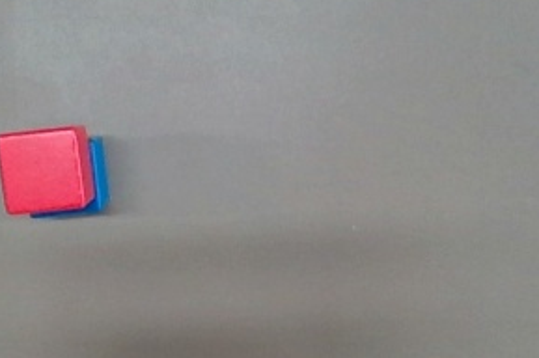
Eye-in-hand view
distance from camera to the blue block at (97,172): 0.496 m
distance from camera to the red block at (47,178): 0.436 m
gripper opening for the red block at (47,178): 0.054 m
